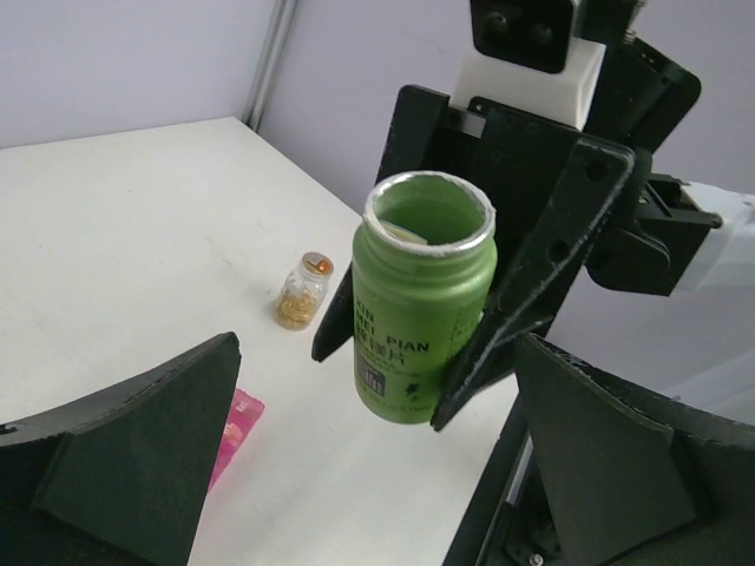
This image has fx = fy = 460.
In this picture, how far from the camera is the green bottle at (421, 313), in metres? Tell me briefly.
In camera coordinates, the green bottle at (421, 313) has a depth of 0.149 m.

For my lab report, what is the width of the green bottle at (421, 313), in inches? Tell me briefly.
Edge to edge, the green bottle at (421, 313) spans 1.8 in.

